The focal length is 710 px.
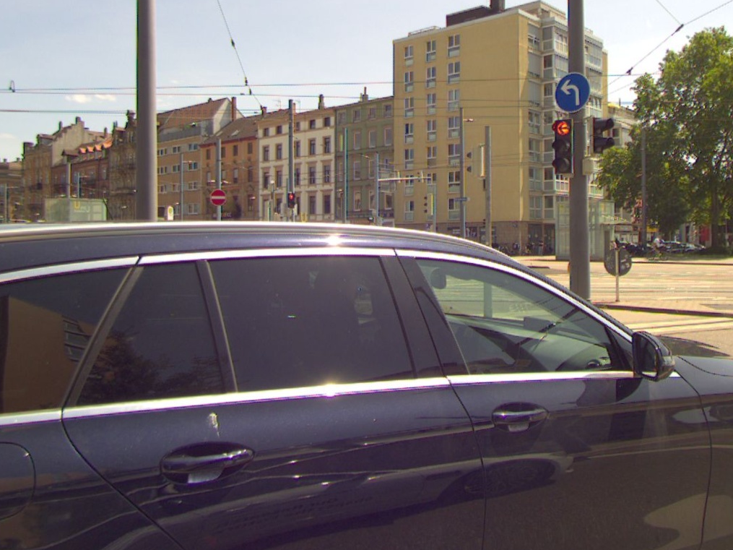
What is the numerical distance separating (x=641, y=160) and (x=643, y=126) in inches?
122

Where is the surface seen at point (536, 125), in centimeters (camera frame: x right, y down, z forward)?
(1711, -1444, 7119)

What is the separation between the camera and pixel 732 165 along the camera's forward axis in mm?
65914

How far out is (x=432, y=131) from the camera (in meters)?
74.1

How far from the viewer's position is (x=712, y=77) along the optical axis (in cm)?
5761

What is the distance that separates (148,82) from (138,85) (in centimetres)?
17

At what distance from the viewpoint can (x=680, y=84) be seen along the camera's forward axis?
64363mm

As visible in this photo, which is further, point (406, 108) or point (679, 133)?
point (406, 108)

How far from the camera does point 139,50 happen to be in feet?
29.5

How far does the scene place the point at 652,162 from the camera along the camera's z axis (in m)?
65.0

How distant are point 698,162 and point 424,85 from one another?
30.1m

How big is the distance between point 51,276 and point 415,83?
76181 mm

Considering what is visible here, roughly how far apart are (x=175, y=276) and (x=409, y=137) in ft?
248

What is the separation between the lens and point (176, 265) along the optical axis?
6.34 feet

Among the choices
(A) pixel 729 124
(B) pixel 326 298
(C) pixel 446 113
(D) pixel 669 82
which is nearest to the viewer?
(B) pixel 326 298

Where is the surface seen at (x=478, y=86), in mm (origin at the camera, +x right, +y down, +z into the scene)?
(11128, -18036, 70180)

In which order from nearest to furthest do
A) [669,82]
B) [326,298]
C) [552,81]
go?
[326,298] < [552,81] < [669,82]

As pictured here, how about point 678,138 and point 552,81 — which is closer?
point 552,81

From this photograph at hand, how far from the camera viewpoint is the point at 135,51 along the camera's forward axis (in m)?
8.87

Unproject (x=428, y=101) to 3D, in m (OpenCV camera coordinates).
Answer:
(6.60, -17.75, 75.20)

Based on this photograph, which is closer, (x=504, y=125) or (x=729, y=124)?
(x=729, y=124)

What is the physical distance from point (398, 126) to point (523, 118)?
47.7 feet

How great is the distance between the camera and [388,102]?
78.1 metres
